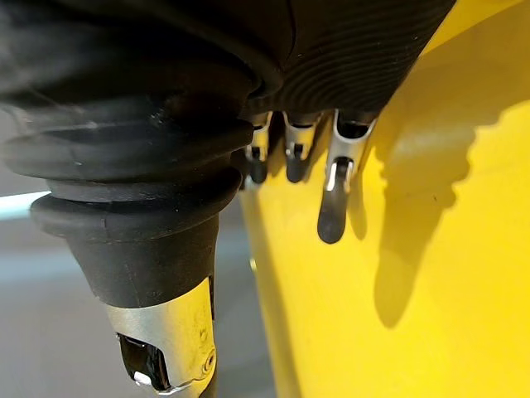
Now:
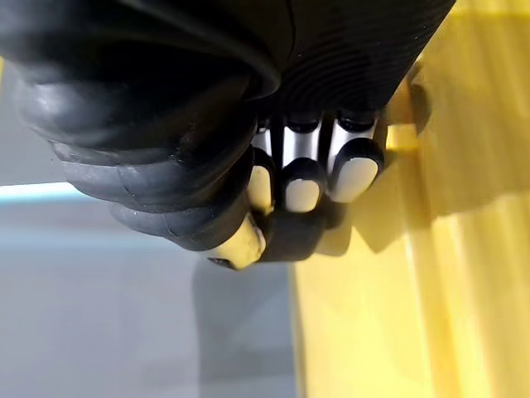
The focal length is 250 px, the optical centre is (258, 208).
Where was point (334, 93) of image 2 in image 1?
on the gripper
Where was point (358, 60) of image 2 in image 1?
on the gripper
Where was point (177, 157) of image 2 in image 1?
on the gripper
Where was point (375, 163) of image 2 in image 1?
moved
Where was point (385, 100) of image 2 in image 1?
on the gripper
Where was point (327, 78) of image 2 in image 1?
on the gripper
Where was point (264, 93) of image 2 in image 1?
on the gripper
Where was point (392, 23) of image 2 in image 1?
on the gripper
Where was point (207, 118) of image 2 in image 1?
on the gripper
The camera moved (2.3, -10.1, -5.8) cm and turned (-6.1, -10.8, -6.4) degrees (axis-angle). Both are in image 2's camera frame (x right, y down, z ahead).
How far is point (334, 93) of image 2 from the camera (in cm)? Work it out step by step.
In image 1: it moves with the camera, so can't triangulate
Depth ≈ 8.8 cm
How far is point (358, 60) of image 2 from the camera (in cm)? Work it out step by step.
In image 1: it moves with the camera, so can't triangulate
Depth ≈ 7.4 cm
